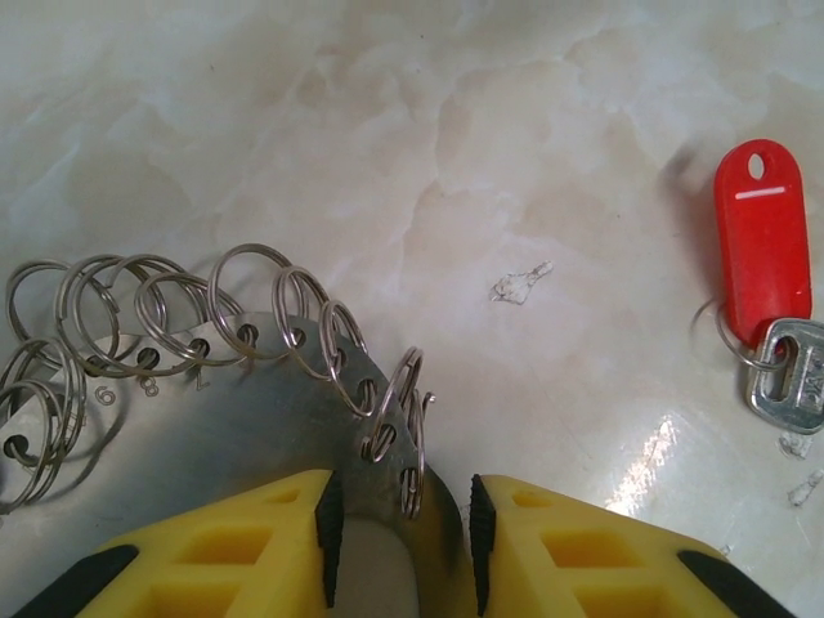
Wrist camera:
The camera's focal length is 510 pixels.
In the real world, how long is the red tag at pixel (x=762, y=222)?
Answer:
41 mm
